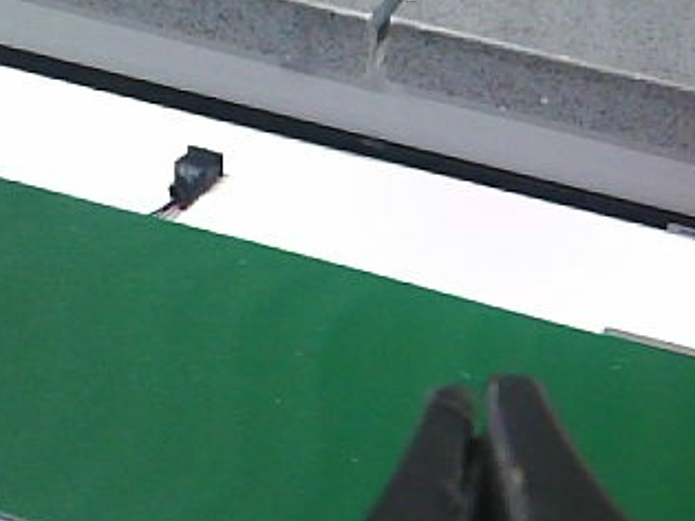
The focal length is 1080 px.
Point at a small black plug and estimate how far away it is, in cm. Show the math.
Location: (199, 168)
Edge pixels: (170, 196), (212, 153)
Size in pixels = √((212 - 170)² + (196 - 153)²) = 60 px
True size ≈ 3.4 cm
Distance = focal length · true size / size in pixels = 1080 · 3.4 / 60 = 61.2 cm
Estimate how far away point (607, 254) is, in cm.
58.5
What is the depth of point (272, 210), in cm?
58.7
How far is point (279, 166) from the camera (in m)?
0.620
